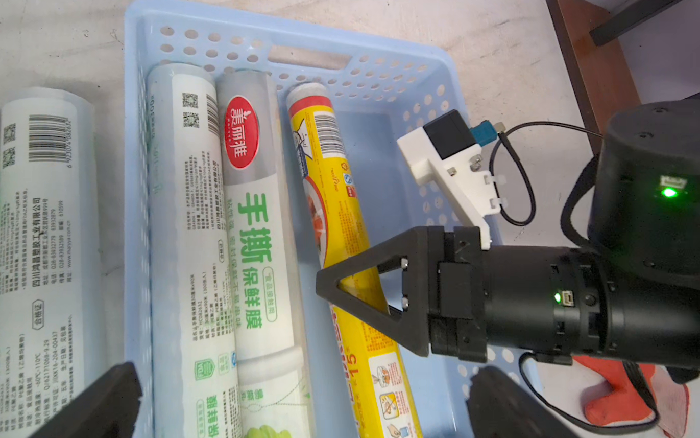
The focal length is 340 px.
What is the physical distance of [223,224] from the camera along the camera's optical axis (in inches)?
8.54

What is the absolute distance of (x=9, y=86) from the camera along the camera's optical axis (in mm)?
202

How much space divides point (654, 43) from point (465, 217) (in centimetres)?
66.8

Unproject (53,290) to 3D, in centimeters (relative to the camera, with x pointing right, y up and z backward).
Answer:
(-15.3, -3.5, -16.3)

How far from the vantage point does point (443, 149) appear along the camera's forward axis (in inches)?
9.40

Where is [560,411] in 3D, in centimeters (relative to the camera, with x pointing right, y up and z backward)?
(20.2, -17.3, -37.5)

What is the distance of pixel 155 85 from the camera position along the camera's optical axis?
212 millimetres

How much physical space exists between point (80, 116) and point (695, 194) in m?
0.301

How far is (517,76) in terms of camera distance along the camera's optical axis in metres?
0.494

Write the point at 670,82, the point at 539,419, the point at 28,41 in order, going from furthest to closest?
the point at 670,82 → the point at 28,41 → the point at 539,419

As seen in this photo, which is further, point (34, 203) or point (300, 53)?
point (300, 53)

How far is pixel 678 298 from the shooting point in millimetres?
181

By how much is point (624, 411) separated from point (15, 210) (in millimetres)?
560

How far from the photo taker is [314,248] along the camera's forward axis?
0.947 ft

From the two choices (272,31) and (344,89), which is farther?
(344,89)

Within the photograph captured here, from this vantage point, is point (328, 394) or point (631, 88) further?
point (631, 88)

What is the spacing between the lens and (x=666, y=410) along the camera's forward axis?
0.460 meters

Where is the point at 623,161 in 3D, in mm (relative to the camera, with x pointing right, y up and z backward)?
(112, 23, -155)

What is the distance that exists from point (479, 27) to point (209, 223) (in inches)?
17.97

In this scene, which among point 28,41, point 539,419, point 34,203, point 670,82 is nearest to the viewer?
point 539,419

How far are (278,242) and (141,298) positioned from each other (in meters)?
0.088

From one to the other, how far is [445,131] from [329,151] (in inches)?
3.30

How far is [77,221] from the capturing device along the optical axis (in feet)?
0.580
